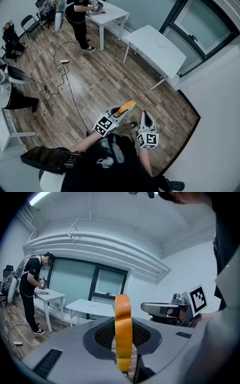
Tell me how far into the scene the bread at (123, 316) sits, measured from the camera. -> About 0.09 m.
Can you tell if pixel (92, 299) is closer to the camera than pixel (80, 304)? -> No.
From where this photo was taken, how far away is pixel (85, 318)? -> About 1.50 m.
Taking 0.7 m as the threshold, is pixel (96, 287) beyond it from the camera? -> Yes.
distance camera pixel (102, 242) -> About 0.94 m.
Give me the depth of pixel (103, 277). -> About 1.61 m.
